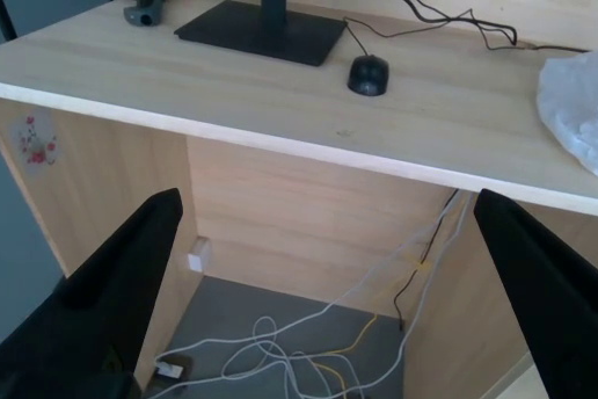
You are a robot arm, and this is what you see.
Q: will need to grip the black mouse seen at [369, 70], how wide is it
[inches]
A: 1.8
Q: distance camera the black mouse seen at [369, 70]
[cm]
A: 46.3
